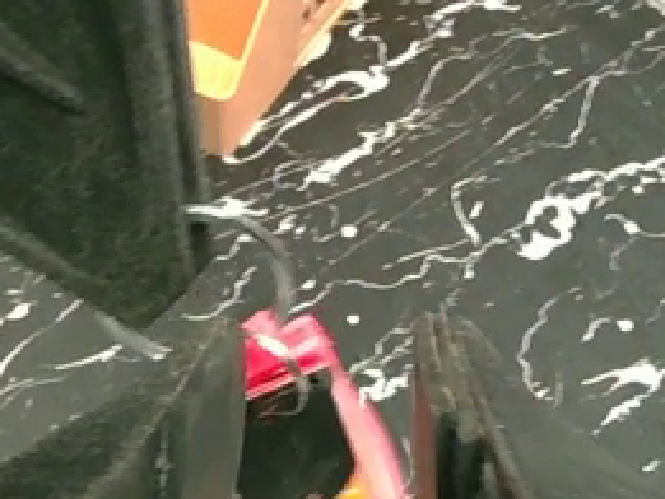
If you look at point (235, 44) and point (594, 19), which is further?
point (594, 19)

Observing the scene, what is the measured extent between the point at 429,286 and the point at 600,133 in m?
0.140

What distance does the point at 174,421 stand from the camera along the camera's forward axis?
105 mm

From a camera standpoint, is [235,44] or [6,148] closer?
[6,148]

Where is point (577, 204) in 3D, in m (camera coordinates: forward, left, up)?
(0.497, -0.123, 0.022)

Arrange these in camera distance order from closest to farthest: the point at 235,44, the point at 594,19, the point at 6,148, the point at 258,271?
the point at 6,148 → the point at 258,271 → the point at 235,44 → the point at 594,19

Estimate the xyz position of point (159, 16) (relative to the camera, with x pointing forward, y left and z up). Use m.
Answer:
(0.122, 0.021, 0.028)

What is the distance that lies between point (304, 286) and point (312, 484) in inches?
11.83

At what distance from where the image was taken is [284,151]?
1.659 feet

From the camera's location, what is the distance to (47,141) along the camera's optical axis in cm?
13.0

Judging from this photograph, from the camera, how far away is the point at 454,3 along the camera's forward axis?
1.894ft

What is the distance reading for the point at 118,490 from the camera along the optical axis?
0.083 meters

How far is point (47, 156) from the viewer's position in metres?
0.131

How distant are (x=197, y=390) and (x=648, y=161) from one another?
17.46 inches

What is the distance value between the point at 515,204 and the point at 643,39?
15.4 cm

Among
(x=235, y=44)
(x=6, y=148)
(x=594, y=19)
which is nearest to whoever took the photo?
(x=6, y=148)

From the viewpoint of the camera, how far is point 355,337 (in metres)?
0.447

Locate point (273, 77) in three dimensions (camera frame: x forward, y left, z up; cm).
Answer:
(51.1, 2.9, 8.8)

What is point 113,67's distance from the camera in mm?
125

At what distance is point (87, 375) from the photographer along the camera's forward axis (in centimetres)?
42.9

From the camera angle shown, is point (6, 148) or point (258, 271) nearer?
point (6, 148)

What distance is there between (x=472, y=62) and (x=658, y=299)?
17.0 cm

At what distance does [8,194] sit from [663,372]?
0.370 m
